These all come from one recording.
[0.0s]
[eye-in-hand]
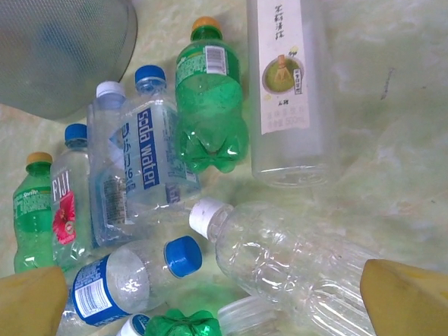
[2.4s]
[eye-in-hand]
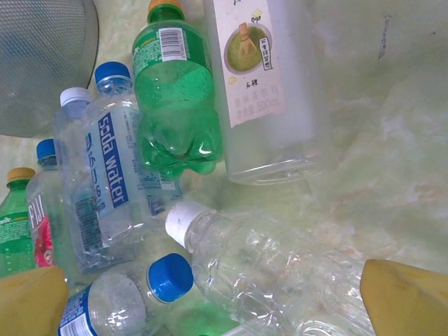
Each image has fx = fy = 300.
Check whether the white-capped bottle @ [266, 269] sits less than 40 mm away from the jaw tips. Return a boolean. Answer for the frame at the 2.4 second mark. false
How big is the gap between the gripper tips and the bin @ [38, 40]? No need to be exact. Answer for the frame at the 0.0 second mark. The gap between the jaw tips and the bin @ [38, 40] is about 310 mm.
